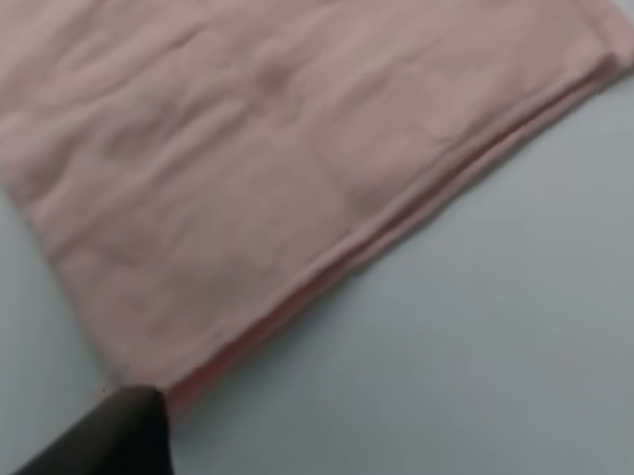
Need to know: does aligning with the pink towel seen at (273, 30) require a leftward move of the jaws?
Yep.

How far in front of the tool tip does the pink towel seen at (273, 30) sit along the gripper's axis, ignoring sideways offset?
0.26 meters.

